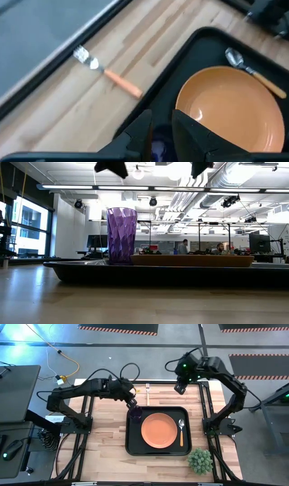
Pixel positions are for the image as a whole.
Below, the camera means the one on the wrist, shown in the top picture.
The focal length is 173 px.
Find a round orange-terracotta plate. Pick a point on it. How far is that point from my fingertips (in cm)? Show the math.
Where the fingertips would meet: pixel (164, 118), depth ≈ 11.0 cm
Round orange-terracotta plate: pixel (230, 109), depth ≈ 42.5 cm
Ahead = object depth - fingertip depth = 42.5 - 11.0 = 31.5 cm
Right of the fingertips ≈ 19.3 cm
Down from the fingertips ≈ 3.3 cm
Total distance = sqrt(ahead^2 + right^2 + down^2) = sqrt(31.5^2 + 19.3^2 + 3.3^2) = 37.1 cm
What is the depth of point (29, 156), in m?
0.034
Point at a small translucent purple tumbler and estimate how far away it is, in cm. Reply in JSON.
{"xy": [158, 151], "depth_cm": 37.7}
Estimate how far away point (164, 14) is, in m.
0.514
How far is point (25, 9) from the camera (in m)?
1.489
